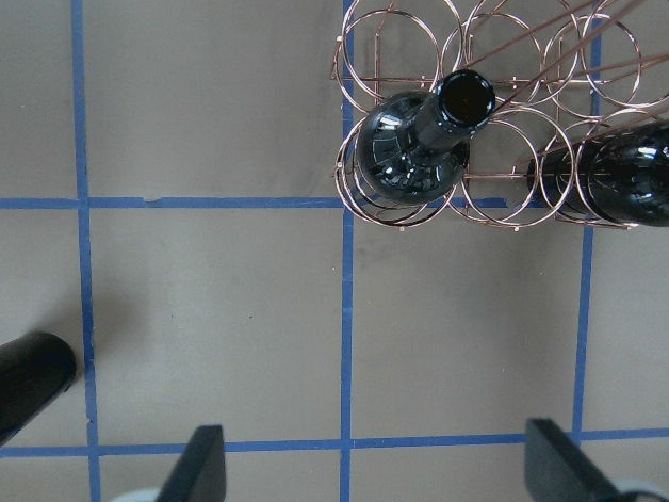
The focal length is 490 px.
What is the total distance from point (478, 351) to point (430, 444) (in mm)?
106

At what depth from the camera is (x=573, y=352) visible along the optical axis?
0.492 m

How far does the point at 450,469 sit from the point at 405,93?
0.382 m

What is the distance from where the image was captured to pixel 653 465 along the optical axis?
51.0 centimetres

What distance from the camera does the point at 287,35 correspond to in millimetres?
445

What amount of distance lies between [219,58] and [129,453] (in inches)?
15.12

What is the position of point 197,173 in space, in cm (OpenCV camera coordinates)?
(-12.6, -7.2, 45.4)

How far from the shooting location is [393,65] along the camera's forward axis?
45.2 cm

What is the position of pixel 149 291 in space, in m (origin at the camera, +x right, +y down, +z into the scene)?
(-0.173, 0.038, 0.463)

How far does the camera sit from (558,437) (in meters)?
0.130

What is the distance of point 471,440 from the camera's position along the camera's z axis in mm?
496

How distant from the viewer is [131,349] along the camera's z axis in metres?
0.468

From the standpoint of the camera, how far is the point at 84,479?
47.9 centimetres

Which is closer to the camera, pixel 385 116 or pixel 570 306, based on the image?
pixel 385 116

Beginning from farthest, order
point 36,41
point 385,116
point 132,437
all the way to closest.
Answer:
point 132,437 → point 36,41 → point 385,116

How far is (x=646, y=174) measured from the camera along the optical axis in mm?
311

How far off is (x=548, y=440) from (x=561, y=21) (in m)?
0.450

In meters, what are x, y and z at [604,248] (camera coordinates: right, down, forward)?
(0.266, -0.002, 0.482)

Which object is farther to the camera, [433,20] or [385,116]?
[433,20]

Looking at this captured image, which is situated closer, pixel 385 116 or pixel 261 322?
pixel 385 116

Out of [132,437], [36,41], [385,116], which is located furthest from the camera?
[132,437]

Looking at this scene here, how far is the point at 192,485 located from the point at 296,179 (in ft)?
1.201

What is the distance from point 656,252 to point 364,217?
0.313m
